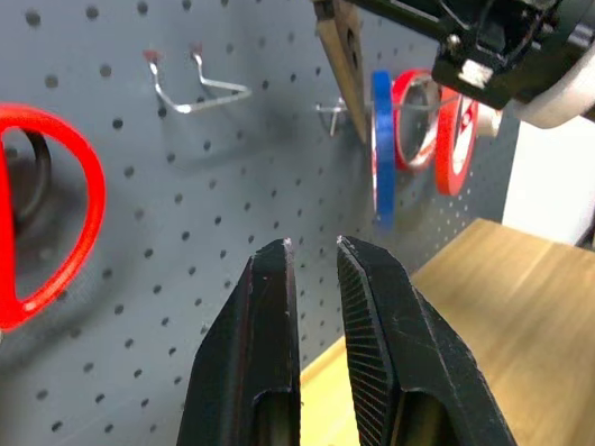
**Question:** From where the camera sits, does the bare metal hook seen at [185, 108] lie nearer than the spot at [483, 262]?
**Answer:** yes

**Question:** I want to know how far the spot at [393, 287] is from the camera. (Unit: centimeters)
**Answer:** 7.9 cm

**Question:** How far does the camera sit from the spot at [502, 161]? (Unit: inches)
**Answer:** 25.5 in

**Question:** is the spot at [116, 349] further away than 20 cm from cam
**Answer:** yes

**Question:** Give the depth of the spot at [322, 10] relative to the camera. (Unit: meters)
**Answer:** 0.159 m

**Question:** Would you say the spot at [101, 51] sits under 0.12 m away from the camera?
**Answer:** no

